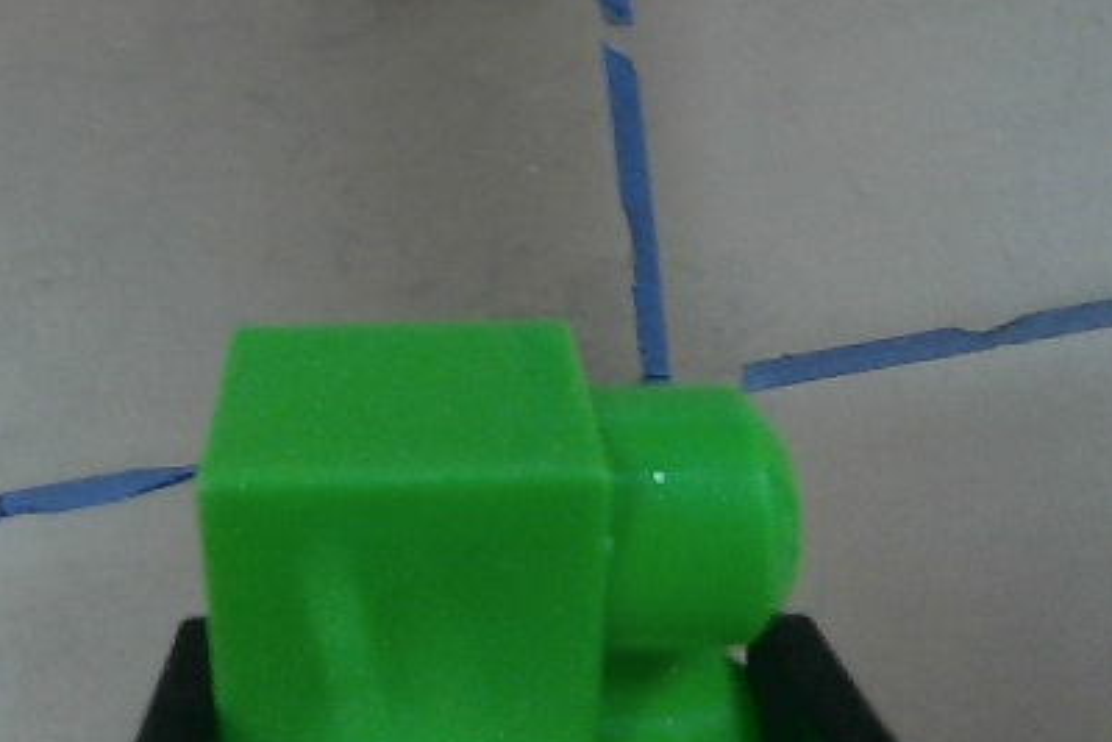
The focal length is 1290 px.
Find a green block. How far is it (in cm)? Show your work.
Location: (487, 579)
Opposite edges: (212, 604), (777, 604)
Size in the image = 777 - 212 = 565 px
True size ~ 5.5 cm
Distance from the camera = focal length * true size / size in the image = 1290 * 5.5 / 565 = 12.6 cm
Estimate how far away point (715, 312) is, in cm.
41.2
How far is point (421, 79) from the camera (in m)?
0.382
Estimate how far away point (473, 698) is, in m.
0.122
